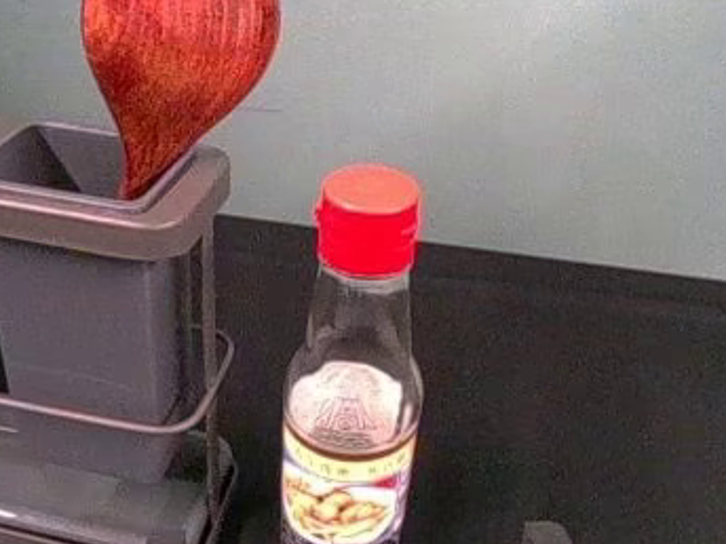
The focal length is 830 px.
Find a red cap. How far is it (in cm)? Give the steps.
Location: (368, 203)
Endpoints: (317, 220), (416, 220)
Span in pixels = 416 - 317 = 99 px
Real span: about 2.8 cm
Distance from the camera = focal length * real span / span in pixels = 830 * 2.8 / 99 = 23.5 cm
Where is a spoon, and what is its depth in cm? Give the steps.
Location: (180, 20)
Endpoints: (89, 65), (280, 20)
Span in pixels = sqrt((280 - 89)^2 + (65 - 20)^2) = 196 px
Real span: about 5.9 cm
Distance from the camera = focal length * real span / span in pixels = 830 * 5.9 / 196 = 25.0 cm
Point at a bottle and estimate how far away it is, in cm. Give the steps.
Location: (353, 378)
Endpoints: (285, 381), (420, 387)
Span in pixels = sqrt((420 - 285)^2 + (387 - 381)^2) = 135 px
Real span: about 4.3 cm
Distance from the camera = focal length * real span / span in pixels = 830 * 4.3 / 135 = 26.4 cm
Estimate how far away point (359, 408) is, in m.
0.26
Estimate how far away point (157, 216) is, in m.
0.24
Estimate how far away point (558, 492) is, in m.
0.37
